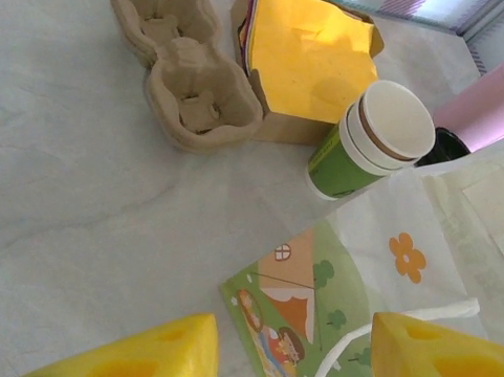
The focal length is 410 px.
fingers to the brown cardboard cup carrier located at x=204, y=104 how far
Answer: 39.3 cm.
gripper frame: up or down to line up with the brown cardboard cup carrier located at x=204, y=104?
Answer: Down.
